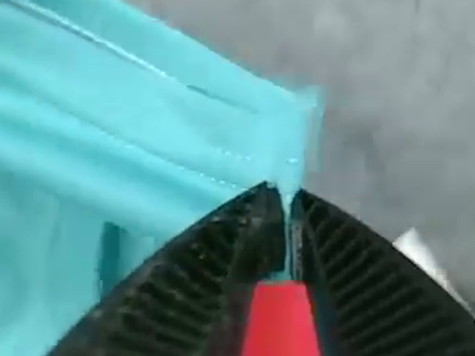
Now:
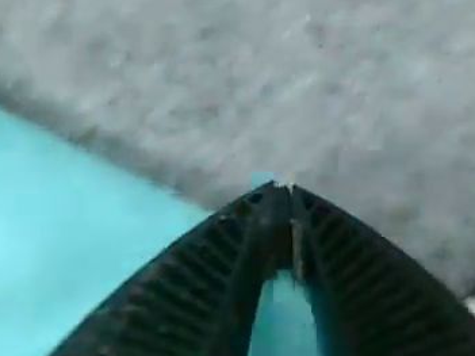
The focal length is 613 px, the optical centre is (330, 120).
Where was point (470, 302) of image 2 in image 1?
hidden
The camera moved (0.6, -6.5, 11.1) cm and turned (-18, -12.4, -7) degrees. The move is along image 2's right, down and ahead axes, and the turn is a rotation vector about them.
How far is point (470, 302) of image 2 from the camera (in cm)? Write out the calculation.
Match in image 1: hidden, so can't triangulate
Estimated depth ≈ 14.8 cm
